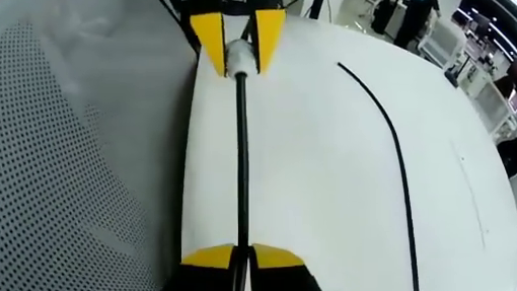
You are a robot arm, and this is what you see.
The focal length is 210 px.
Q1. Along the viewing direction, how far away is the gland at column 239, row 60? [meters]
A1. 0.133 meters

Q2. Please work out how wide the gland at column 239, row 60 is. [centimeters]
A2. 1.9 centimeters

